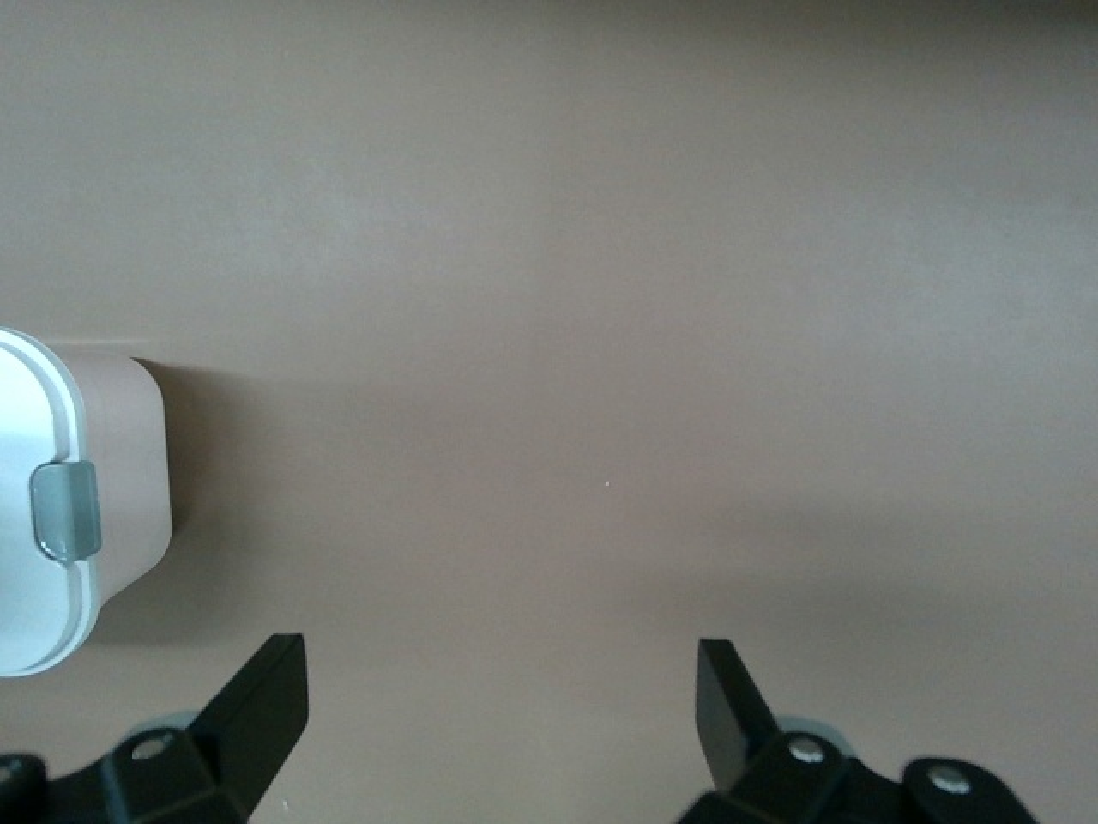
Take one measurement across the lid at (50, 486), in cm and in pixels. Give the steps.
Actual span ≈ 21.3 cm
Endpoints: (50, 352), (50, 665)
Span in pixels = 665 - 352 = 313 px
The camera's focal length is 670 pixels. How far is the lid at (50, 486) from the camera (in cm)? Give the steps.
Depth = focal length · actual span / span in pixels = 670 · 21.3 / 313 = 45.6 cm
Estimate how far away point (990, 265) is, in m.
0.551
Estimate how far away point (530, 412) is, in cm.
57.3
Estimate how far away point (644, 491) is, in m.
0.579
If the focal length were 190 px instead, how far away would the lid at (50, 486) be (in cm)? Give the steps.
Depth = focal length · actual span / span in pixels = 190 · 21.3 / 313 = 12.9 cm
